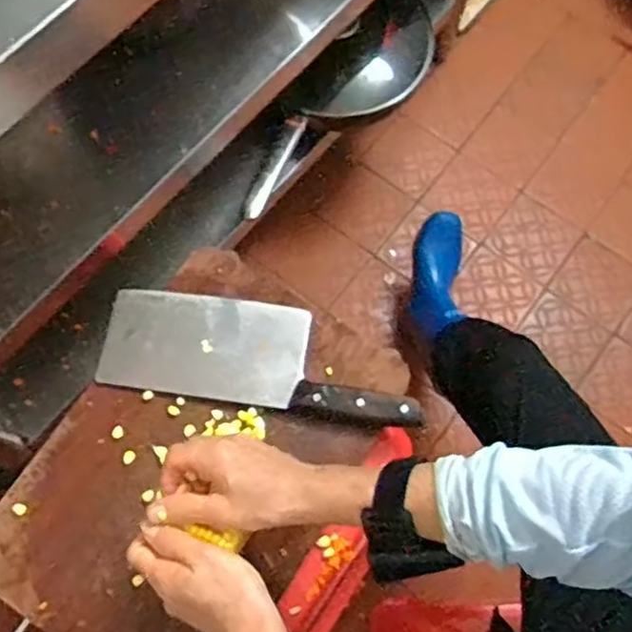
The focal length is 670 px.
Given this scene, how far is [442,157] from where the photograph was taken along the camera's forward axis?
1397mm

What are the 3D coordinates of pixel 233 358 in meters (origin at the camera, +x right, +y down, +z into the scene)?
(-0.081, 0.042, 0.657)

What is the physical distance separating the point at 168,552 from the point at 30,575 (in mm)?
191

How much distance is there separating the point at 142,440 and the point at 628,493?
423 millimetres

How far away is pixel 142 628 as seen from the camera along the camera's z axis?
23.05 inches

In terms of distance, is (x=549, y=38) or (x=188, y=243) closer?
(x=188, y=243)

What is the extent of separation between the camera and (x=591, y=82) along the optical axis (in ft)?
4.814

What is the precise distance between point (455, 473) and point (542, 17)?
1.434 m

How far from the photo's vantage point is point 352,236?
1277mm

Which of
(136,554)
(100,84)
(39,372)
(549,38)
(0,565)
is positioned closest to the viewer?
(136,554)

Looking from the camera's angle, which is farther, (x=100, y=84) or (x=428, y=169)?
(x=428, y=169)

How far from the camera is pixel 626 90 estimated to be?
1.402m

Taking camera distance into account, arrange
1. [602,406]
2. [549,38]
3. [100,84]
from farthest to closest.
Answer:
[549,38] → [602,406] → [100,84]

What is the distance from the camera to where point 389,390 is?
66.3 centimetres

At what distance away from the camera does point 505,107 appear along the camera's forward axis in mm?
1436

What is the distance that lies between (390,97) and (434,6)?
0.286 m

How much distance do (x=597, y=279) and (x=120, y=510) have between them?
99.7 centimetres

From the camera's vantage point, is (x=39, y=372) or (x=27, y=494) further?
(x=39, y=372)

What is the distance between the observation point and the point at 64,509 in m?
0.613

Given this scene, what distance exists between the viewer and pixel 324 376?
0.659 metres

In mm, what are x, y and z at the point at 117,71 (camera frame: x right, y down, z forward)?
(-248, -305, 836)

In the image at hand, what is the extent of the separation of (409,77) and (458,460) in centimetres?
87.6

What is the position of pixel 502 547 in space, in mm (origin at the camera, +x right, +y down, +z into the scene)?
(116, 144, 421)
